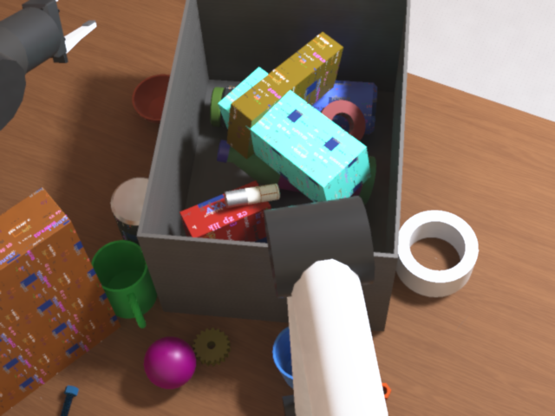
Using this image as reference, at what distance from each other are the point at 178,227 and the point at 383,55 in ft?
1.285

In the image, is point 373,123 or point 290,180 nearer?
point 290,180

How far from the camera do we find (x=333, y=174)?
1.106 m

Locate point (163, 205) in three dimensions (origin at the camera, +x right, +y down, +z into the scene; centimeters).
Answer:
(-14.6, -0.3, 116.2)

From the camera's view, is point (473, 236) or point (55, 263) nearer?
point (55, 263)

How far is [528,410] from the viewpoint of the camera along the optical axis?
115.6 cm

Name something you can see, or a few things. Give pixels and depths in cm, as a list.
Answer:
- box (292, 76): 118.8 cm
- battery (251, 195): 117.2 cm

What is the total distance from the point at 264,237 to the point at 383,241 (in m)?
0.174

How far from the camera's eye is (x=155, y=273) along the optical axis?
44.60 inches

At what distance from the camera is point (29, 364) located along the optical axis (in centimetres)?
112.9

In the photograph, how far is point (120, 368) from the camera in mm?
1201

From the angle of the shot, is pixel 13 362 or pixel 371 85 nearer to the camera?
pixel 13 362

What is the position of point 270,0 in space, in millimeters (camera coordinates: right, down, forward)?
(-10, -287, 1257)

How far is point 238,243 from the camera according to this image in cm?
104.0

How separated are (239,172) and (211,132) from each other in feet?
0.283

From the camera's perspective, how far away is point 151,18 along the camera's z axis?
59.05 inches

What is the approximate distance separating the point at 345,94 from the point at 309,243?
66.2cm

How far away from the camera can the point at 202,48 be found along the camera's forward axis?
1.351 metres
